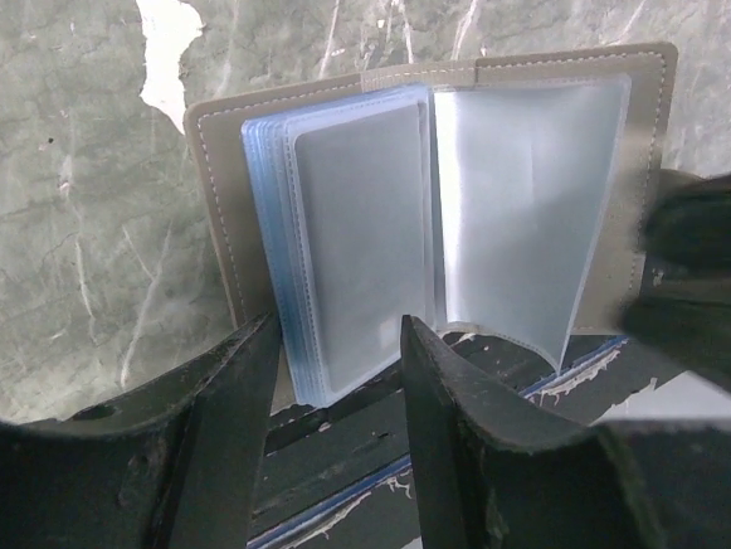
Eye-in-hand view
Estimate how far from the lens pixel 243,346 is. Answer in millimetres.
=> I'd say 116 millimetres.
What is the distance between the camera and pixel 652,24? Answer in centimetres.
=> 21.8 centimetres.
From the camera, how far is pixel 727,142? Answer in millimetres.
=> 283 millimetres from the camera.
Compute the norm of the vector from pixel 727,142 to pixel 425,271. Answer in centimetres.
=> It comes to 22.6 centimetres.
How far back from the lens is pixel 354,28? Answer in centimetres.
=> Somewhere near 15.3 centimetres.
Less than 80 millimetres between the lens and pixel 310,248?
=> No.
